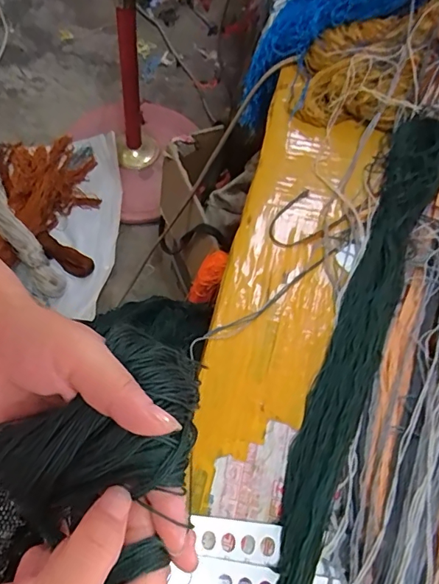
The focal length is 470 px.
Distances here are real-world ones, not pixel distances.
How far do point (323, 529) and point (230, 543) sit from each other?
0.064 meters

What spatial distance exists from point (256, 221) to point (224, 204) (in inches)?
12.80

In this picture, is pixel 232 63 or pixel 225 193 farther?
pixel 232 63

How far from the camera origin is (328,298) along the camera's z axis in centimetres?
41.9

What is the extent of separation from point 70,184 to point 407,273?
90.7 centimetres

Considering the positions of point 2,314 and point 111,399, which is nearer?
point 111,399

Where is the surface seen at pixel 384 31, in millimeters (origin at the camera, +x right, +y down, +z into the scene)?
(155, -250, 525)

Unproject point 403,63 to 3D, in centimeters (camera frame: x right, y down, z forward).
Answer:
(16.5, -20.8, 49.8)

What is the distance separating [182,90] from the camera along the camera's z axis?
140.5cm

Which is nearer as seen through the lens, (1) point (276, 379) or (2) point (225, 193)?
(1) point (276, 379)

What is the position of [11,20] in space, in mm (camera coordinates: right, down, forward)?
(-629, -801, 1427)

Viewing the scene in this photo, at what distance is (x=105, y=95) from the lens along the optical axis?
4.299 ft

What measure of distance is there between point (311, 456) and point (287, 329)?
10.4 cm

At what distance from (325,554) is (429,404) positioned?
13.5cm

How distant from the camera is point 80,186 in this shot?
1.143m

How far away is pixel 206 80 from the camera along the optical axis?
143.4 centimetres

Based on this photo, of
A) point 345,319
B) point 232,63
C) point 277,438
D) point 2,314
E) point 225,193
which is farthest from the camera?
point 232,63

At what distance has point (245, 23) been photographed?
1450 millimetres

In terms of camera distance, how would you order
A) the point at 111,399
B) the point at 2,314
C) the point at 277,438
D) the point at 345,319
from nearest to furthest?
the point at 111,399, the point at 2,314, the point at 277,438, the point at 345,319

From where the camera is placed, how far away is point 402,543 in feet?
1.019

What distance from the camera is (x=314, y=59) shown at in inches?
21.32

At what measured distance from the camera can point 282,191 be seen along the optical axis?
46.9 centimetres

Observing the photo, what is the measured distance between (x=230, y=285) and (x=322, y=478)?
0.570ft
